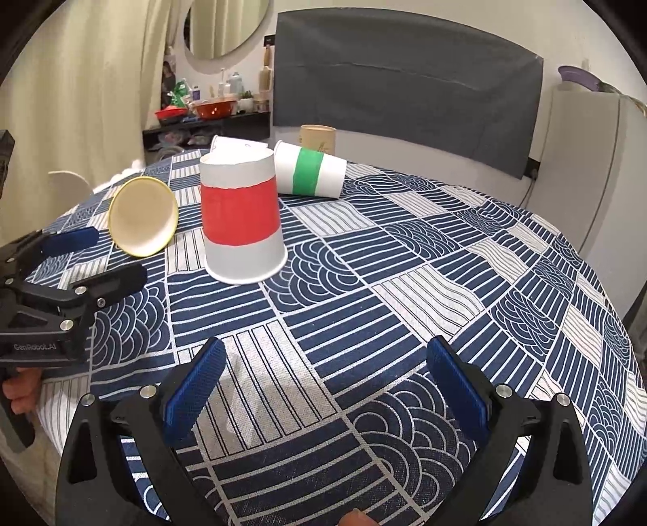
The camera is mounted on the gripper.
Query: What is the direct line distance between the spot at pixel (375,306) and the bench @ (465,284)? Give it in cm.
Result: 9.6 cm
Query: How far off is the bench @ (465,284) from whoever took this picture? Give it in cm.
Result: 20.1 cm
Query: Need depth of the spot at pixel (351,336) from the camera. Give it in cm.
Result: 15.4 cm
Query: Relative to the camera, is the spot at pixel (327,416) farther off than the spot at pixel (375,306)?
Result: nope
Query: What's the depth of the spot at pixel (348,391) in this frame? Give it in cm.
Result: 12.4 cm
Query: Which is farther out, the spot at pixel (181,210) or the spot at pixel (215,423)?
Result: the spot at pixel (181,210)
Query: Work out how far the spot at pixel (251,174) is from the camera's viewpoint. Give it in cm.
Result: 14.5 cm
